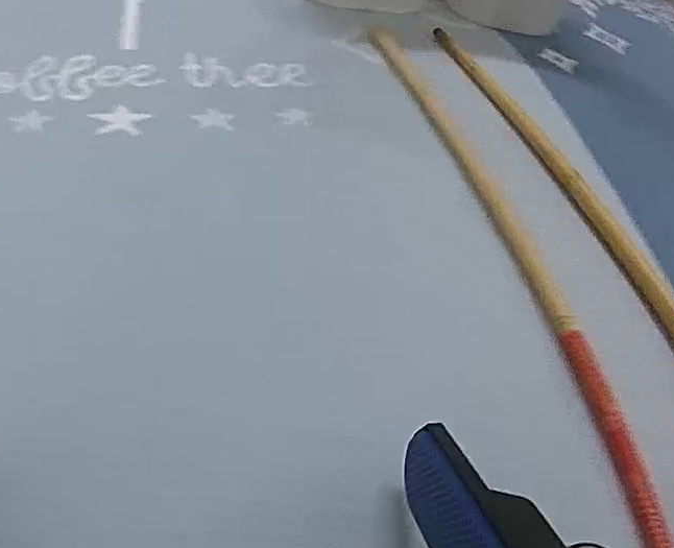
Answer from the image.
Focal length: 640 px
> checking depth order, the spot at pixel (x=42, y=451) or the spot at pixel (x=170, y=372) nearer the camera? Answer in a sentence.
The spot at pixel (x=42, y=451) sits closer.
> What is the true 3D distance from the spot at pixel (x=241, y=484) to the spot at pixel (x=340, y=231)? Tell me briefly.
~0.081 m
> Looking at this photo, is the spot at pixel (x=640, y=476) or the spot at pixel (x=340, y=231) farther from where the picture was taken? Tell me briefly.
Looks like the spot at pixel (x=340, y=231).
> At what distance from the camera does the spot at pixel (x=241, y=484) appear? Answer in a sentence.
I'd say 0.129 m.
